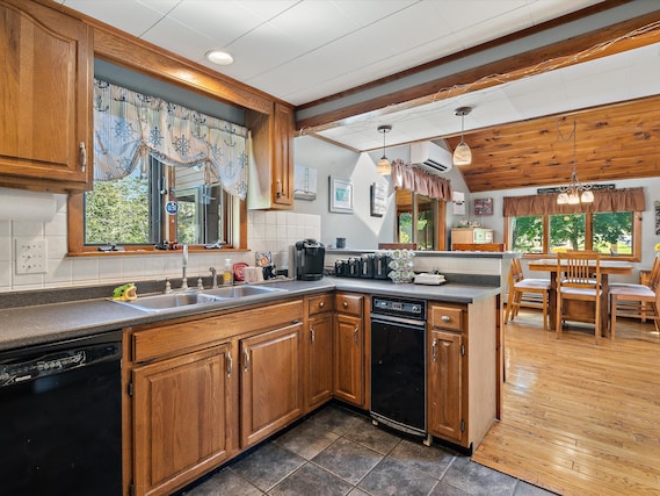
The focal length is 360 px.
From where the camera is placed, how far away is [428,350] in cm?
205

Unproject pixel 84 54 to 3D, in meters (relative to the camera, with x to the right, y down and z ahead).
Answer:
(-1.15, -0.90, 1.65)

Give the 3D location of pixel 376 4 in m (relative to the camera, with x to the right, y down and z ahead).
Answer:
(0.21, -1.11, 1.63)

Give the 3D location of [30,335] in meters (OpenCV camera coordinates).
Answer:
(-1.02, 0.30, 1.20)

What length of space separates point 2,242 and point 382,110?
7.48ft

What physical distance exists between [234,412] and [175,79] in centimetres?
191

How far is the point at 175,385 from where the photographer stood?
63.0 inches

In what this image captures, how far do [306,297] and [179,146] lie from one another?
4.15 ft

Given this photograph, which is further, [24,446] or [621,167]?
[621,167]

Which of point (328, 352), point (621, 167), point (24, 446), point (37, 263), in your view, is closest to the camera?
point (24, 446)

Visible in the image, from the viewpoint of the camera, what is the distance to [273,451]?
6.60 feet

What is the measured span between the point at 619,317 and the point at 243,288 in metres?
5.74

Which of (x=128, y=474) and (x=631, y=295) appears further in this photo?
(x=631, y=295)

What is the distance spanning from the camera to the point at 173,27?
70.1 inches

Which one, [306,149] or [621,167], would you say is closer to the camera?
[306,149]

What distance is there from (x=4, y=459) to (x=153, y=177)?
5.41 ft

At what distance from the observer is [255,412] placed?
195 cm

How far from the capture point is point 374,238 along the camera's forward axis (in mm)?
4493

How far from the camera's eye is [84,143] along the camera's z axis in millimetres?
1629

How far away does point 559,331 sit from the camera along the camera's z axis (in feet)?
14.2

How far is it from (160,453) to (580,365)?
3622 mm

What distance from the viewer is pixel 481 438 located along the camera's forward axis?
212 cm

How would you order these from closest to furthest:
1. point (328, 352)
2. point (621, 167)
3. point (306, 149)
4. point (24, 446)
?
point (24, 446), point (328, 352), point (306, 149), point (621, 167)
